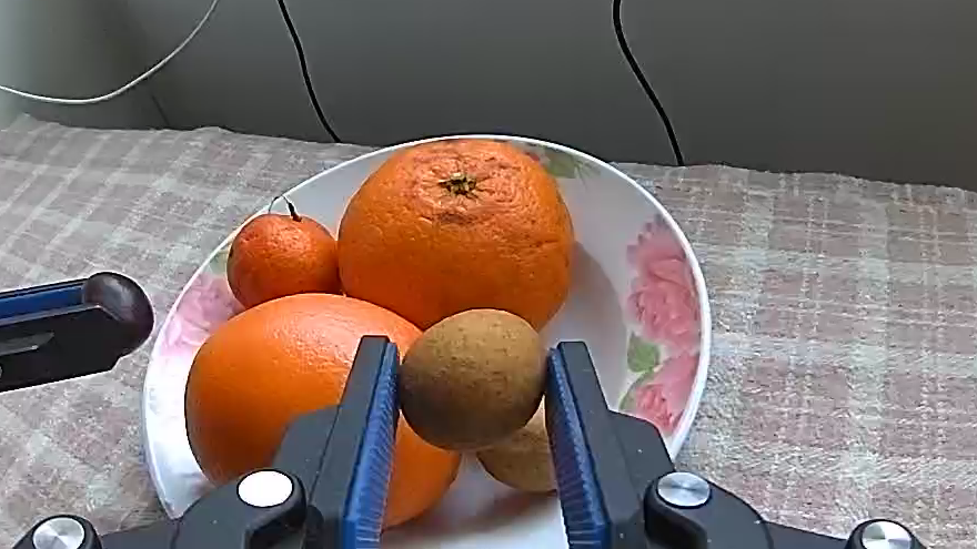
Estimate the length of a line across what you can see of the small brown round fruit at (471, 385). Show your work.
Real span ≈ 2.5 cm
Edge pixels: (471, 309), (471, 449)
Span in pixels = 449 - 309 = 140 px
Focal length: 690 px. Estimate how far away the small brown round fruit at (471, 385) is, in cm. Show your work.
Distance from the camera = focal length × real span / span in pixels = 690 × 2.5 / 140 = 12.3 cm
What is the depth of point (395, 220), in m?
0.19
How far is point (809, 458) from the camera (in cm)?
16.8
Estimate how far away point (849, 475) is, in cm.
16.0
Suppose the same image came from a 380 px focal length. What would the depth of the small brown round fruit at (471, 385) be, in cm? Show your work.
Distance from the camera = focal length × real span / span in pixels = 380 × 2.5 / 140 = 6.8 cm
